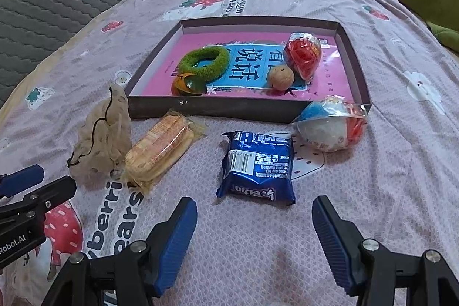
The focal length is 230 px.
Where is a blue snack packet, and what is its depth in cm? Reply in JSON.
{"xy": [257, 164], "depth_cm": 17.9}
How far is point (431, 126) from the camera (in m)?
0.223
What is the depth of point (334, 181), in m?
0.191
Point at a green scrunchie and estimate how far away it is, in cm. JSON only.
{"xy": [218, 54], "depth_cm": 31.2}
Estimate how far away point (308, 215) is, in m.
0.172
